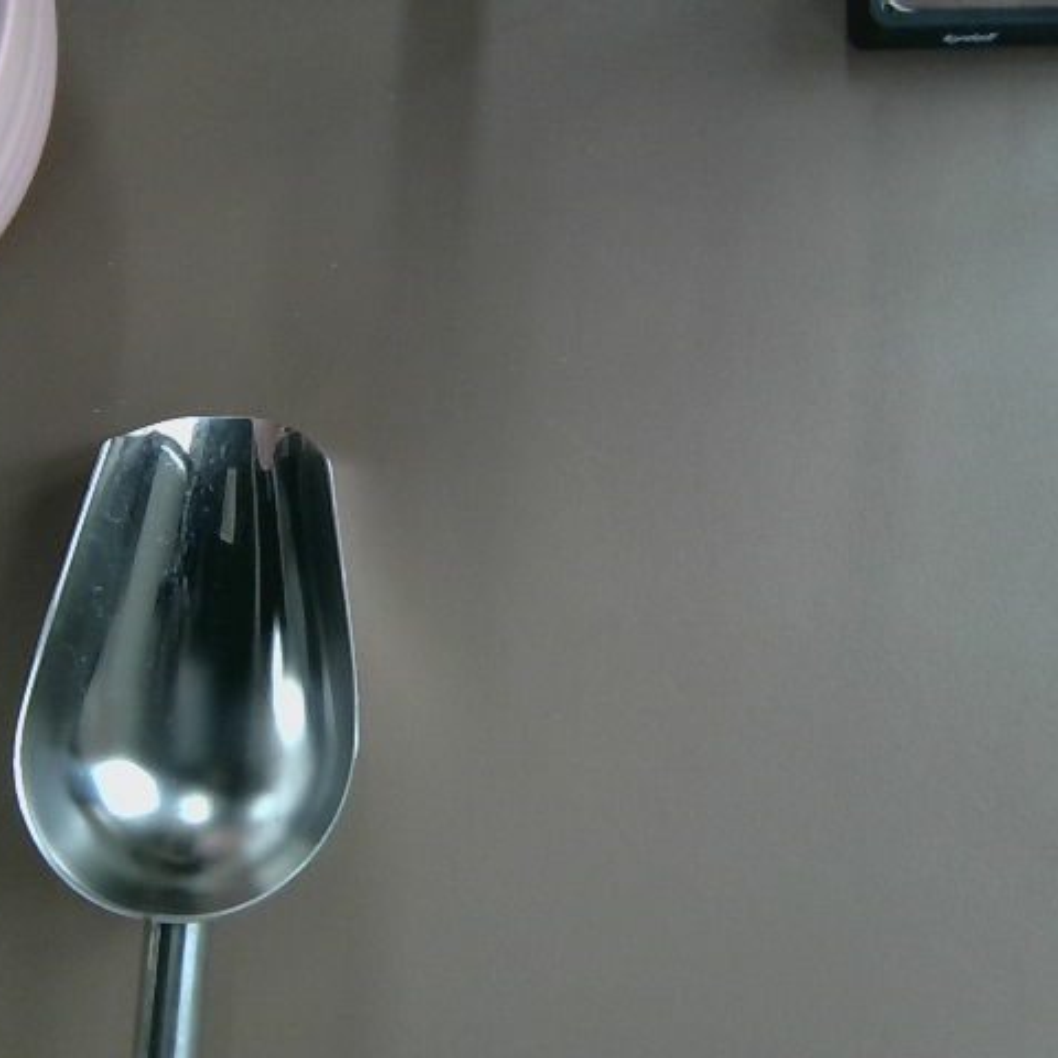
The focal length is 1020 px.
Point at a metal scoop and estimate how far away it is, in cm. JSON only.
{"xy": [188, 728], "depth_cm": 29.5}
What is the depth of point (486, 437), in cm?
32.2
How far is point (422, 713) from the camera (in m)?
0.32
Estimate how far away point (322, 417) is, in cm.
32.3
